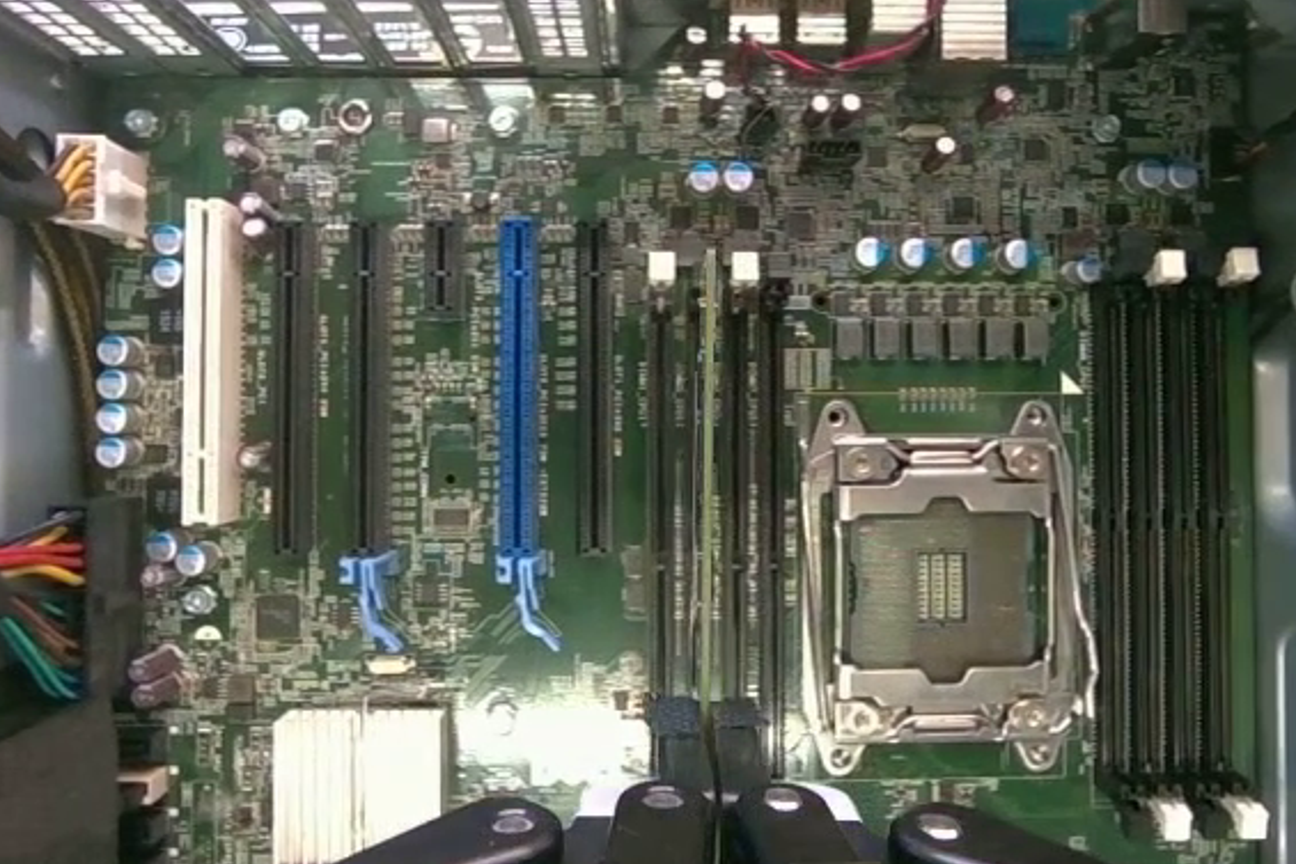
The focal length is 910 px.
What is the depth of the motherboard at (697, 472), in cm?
25.6
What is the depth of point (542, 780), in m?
0.248
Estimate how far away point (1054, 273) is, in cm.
25.6
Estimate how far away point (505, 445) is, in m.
0.244
